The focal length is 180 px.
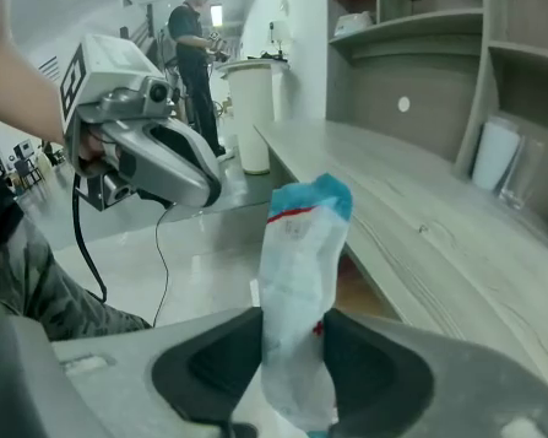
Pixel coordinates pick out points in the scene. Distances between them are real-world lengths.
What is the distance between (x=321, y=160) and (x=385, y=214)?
195mm

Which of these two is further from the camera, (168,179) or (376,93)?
(376,93)

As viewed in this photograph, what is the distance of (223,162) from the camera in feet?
4.925

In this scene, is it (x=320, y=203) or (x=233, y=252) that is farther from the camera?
(x=233, y=252)

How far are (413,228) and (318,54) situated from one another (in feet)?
3.836

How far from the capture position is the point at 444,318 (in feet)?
0.323

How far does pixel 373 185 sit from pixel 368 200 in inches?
1.92

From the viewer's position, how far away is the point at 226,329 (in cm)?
7.2

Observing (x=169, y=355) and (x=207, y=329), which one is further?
(x=207, y=329)

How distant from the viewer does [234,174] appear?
4.252 feet

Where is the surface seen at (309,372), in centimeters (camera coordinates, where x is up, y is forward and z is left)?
(-8.3, 8.2, -1.7)

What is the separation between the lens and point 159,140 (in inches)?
5.94

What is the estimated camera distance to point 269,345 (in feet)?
0.286

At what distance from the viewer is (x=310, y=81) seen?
100.8cm

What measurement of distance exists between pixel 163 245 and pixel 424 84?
136.4 cm

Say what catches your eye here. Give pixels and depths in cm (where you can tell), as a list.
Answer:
- standing person [194,36]
- small white packet [299,269]: 8.5 cm

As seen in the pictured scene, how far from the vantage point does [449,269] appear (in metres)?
0.130

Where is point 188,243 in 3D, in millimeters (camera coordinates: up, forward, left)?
(-141, 1023, 495)
